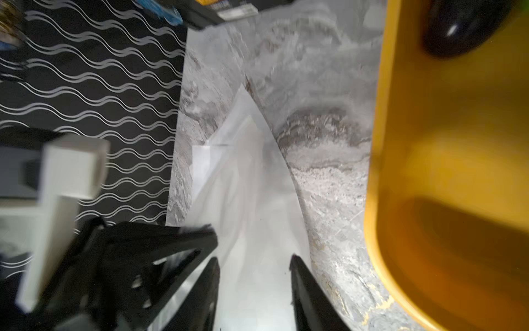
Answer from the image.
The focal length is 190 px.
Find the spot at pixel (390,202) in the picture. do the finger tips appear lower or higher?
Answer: lower
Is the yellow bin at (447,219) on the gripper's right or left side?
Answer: right
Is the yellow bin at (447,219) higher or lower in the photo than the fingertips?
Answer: higher
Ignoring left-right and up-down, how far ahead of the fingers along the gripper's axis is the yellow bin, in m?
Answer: 0.048
